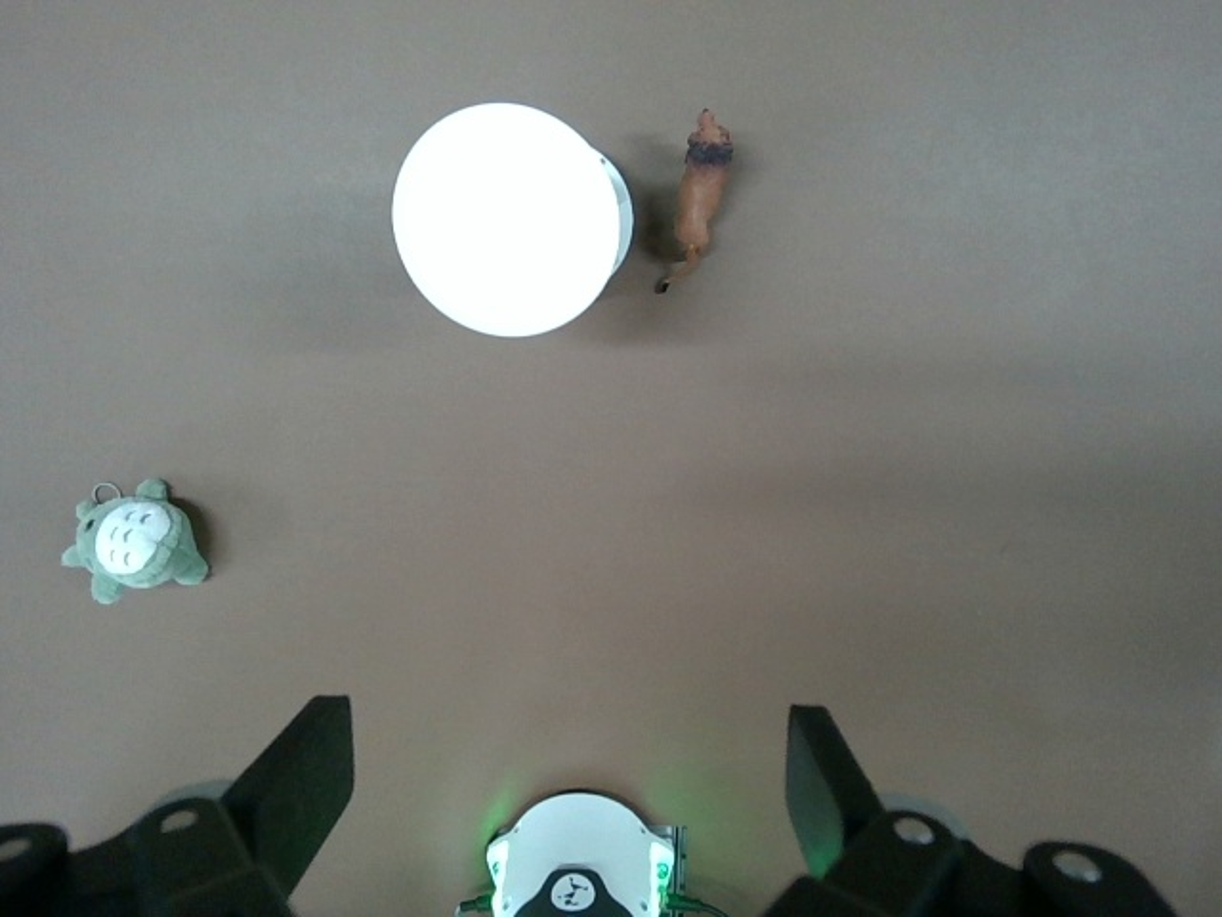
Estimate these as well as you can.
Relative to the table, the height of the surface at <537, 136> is two hundred eighteen millimetres.
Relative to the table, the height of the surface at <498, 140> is two hundred twenty-one millimetres.
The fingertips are four hundred seventy-nine millimetres off the table.
